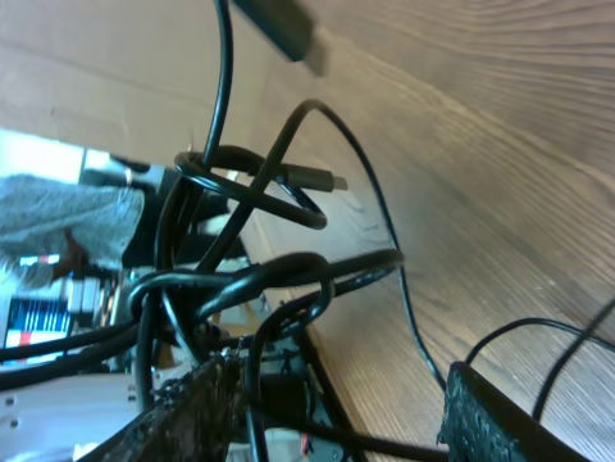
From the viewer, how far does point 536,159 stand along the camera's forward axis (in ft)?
1.040

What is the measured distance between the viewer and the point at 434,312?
0.391 m

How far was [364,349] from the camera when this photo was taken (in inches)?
18.87

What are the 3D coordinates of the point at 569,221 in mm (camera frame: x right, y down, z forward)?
(192, -7, 287)

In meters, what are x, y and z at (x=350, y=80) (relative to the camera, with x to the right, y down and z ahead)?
(0.061, -0.211, 0.577)

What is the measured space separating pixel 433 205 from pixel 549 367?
0.592 feet

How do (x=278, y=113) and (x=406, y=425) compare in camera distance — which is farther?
(x=278, y=113)

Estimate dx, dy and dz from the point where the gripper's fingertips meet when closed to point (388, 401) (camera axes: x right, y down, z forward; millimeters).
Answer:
(78, 145, 338)

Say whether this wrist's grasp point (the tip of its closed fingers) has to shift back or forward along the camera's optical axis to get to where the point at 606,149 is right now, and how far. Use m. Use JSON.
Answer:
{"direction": "forward", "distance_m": 0.175}

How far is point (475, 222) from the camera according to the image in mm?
362

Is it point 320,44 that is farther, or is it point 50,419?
point 320,44

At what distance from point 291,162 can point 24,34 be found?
46.9 centimetres

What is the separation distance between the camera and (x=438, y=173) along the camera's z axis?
0.409 meters

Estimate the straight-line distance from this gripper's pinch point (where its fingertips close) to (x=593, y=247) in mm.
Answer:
260

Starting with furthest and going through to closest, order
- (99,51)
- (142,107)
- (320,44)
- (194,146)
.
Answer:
(194,146) → (142,107) → (99,51) → (320,44)

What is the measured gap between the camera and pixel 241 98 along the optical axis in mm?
864

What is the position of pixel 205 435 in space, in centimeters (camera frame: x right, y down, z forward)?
(-1.8, 3.7, 7.7)

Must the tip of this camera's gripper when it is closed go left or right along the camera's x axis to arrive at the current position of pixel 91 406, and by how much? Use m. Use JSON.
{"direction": "left", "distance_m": 0.194}

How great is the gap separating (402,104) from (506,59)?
0.447 feet

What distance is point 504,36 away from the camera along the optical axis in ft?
1.173

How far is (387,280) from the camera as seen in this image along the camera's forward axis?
0.457 m

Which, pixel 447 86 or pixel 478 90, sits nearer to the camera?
pixel 478 90

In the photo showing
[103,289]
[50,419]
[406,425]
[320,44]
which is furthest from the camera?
[103,289]

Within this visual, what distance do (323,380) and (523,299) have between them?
0.292 m

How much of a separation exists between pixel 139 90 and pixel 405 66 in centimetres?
53.3

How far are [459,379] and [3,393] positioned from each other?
397 mm

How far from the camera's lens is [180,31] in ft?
2.500
